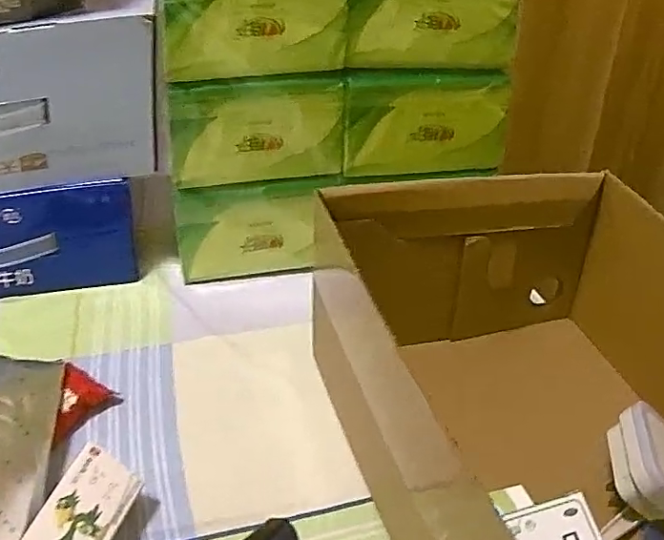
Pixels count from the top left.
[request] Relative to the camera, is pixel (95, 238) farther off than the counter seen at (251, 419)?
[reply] yes
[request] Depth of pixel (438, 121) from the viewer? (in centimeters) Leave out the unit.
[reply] 54.5
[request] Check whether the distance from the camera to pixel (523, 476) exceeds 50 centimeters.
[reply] no
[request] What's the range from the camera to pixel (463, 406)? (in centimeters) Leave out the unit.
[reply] 46.1
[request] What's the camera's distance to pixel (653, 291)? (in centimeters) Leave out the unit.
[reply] 44.2
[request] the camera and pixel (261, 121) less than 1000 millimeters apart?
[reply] yes
